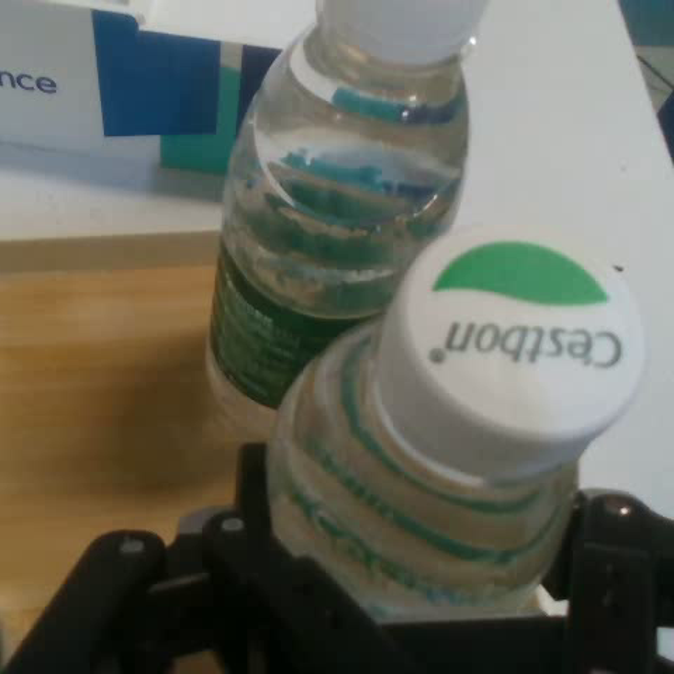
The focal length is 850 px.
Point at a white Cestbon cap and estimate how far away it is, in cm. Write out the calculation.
Pixel: (400, 31)
Endpoints: (336, 32), (475, 32)
Apparent span = 475 - 336 = 139 px
Real span ≈ 2.6 cm
Distance from the camera = focal length × real span / apparent span = 850 × 2.6 / 139 = 15.9 cm
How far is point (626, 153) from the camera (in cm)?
39.0
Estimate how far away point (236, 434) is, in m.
0.31
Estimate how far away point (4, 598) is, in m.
0.27
